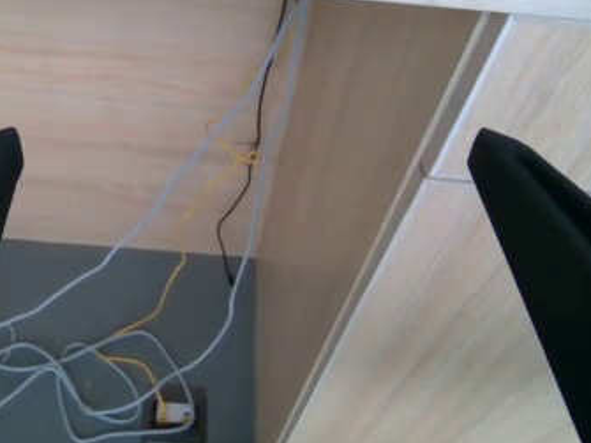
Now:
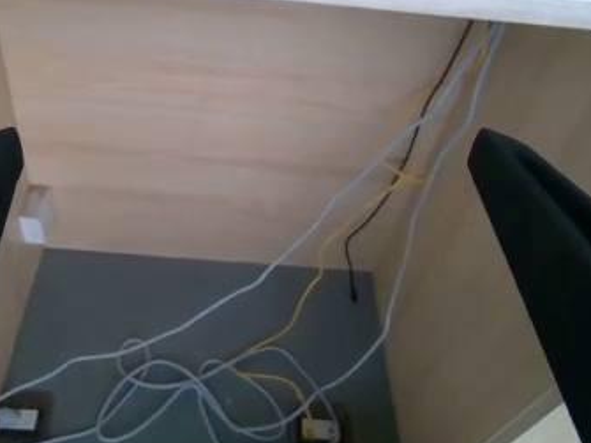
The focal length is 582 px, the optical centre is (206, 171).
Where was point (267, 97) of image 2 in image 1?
[106, 78]
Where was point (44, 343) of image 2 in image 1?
out of view
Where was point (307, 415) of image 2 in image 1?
[159, 398]
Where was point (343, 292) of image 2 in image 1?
[218, 277]
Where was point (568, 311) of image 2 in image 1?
on the gripper
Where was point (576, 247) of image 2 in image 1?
on the gripper
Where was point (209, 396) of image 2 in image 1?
[66, 379]
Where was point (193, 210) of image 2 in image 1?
[62, 194]
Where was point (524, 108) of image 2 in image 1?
[320, 84]
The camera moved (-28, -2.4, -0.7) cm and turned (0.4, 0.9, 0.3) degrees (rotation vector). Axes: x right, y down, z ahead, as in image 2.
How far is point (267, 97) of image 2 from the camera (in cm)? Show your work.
In image 1: (106, 78)
Lens distortion: small
Corrected for the turn = (106, 78) rotated by (-0.4, -0.9, -0.3) degrees = (96, 82)
Shift in x = 96 − 267 = -171 px
Pixels from centre = 96 − 206 = -110 px
Depth = (focal length × move right − pixels from centre × move ahead) ÷ shift = (582 × (-28) − (-110) × (-0.7)) ÷ (-171) = (-16296 − 77) ÷ (-171) = -16373 ÷ (-171) = 95.7 cm
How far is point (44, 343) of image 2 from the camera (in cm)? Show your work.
In image 1: out of view, so can't triangulate
Estimated depth ≈ 113.1 cm
